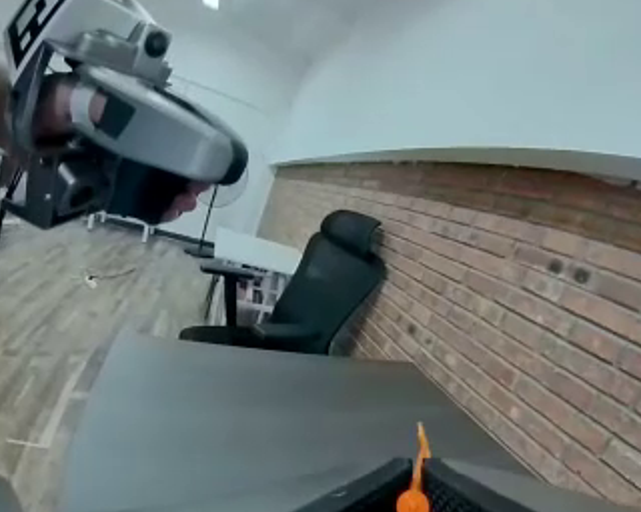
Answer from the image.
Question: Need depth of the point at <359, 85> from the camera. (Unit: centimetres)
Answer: 176.3 cm

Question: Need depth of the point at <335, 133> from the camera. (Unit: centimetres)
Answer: 186.3 cm

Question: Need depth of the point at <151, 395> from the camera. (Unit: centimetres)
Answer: 47.9 cm

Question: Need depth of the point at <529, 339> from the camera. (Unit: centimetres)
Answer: 54.5 cm

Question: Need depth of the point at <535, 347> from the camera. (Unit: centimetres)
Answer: 52.5 cm

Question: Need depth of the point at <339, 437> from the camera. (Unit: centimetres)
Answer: 48.3 cm

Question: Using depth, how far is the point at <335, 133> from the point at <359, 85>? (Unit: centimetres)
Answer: 31.8 cm

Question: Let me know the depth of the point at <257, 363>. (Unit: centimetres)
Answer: 67.6 cm

